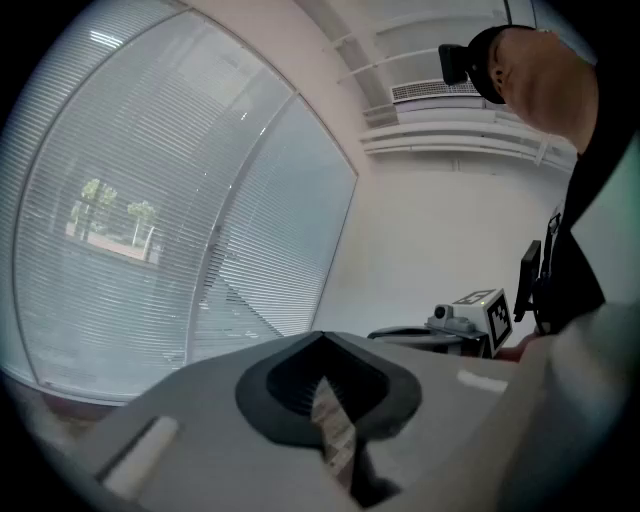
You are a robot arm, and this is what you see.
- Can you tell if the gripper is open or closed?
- It's hard to tell from this view.
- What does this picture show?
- A fisheye view looks up past a grey and black device in a white room, with large windows covered by blinds on the left and a person in a dark cap on the right near a box with a black-and-white square marker.
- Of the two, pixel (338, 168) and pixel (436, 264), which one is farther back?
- pixel (338, 168)
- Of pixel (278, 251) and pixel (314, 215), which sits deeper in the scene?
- pixel (314, 215)
